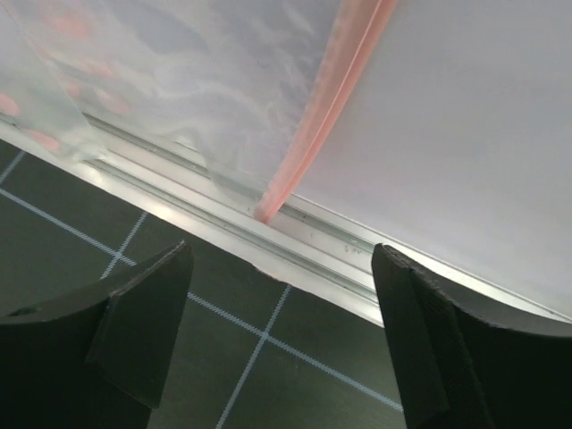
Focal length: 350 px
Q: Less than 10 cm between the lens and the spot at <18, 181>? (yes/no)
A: no
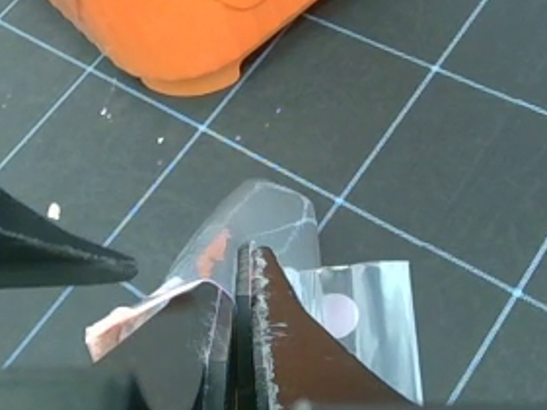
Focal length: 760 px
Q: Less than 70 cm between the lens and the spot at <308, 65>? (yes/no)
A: yes
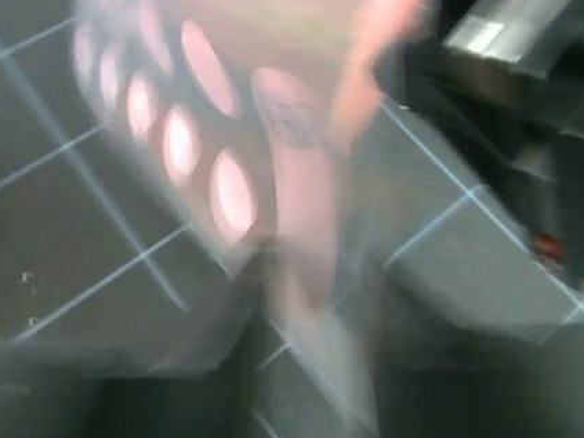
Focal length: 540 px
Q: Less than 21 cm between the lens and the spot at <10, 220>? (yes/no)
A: no
